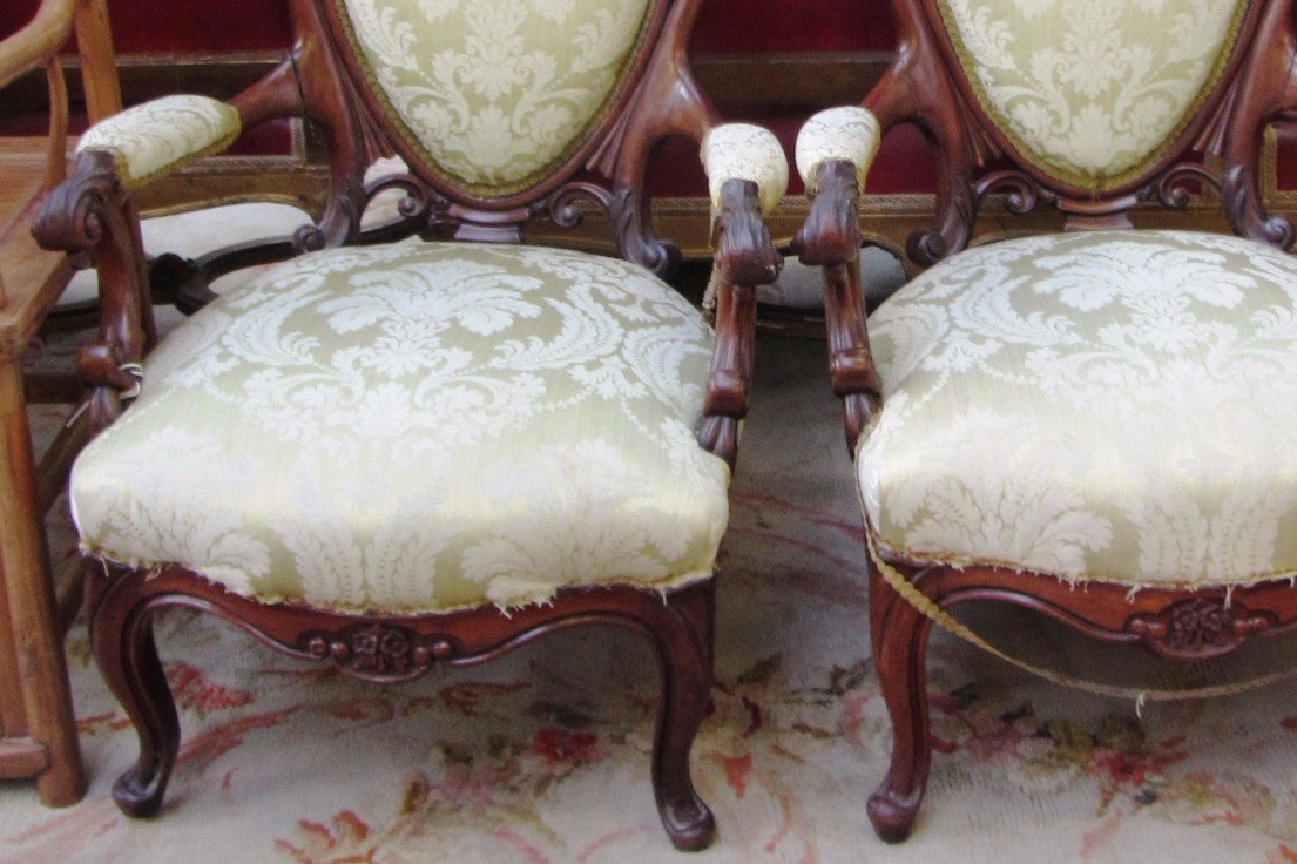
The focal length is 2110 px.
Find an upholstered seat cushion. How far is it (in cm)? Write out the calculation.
Pixel: (417, 432)
Opposite edges: (75, 464), (697, 413)
Size in pixels = sqrt((697 - 75)^2 + (464 - 413)^2) = 624 px
True size ≈ 55.4 cm
Depth = focal length * true size / size in pixels = 2110 * 55.4 / 624 = 187.3 cm
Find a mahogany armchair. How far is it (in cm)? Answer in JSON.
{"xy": [451, 338], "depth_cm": 196.9}
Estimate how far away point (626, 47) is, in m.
2.251
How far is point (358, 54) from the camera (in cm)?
225.8
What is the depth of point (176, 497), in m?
1.846
